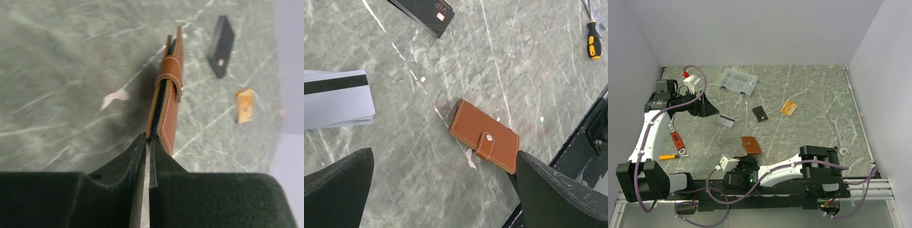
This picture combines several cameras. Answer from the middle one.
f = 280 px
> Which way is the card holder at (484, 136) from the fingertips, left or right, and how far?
4.5 centimeters to the right, approximately.
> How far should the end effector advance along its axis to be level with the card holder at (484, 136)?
Around 14.8 centimeters forward.
